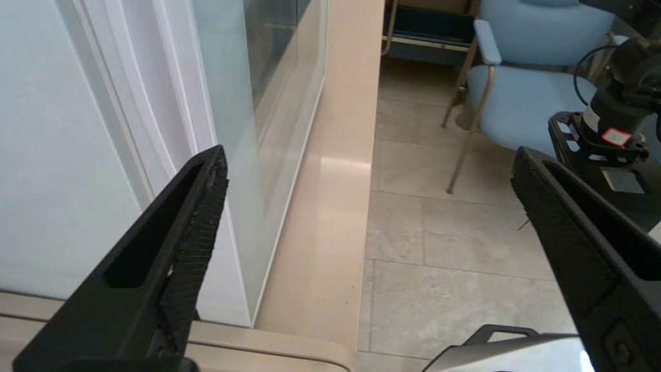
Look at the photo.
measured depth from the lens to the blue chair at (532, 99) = 153.4 centimeters
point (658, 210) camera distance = 60.6 centimeters
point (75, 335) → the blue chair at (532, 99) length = 170.0 centimeters
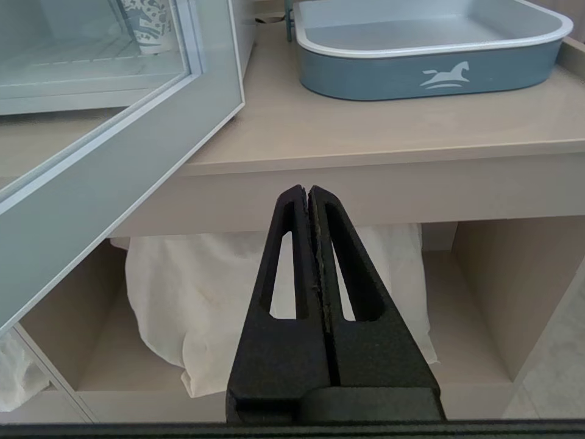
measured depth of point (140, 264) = 64.4 centimeters
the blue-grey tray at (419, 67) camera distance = 47.0 centimeters
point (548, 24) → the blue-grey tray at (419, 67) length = 21.8 centimeters
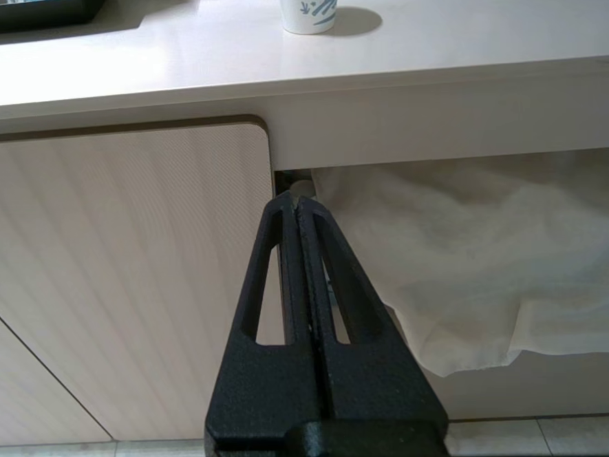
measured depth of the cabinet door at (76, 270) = 53.2 centimeters
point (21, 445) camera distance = 98.1 centimeters
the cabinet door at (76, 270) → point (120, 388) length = 34.8 centimeters
